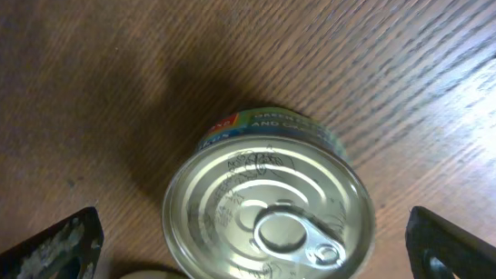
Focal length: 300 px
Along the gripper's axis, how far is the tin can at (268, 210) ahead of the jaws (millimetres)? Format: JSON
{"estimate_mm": 10}
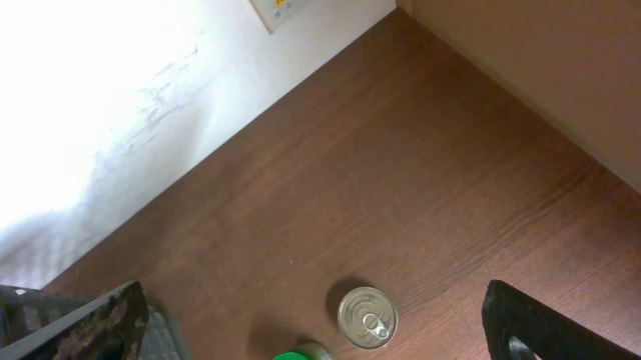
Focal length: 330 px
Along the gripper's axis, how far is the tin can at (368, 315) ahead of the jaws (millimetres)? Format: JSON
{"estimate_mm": 231}
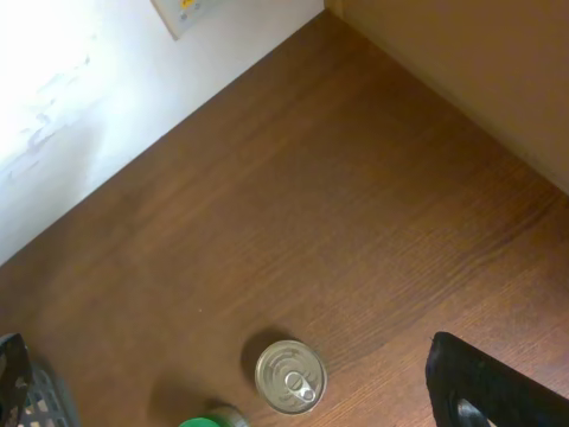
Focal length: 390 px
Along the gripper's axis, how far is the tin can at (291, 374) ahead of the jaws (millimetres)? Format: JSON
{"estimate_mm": 232}
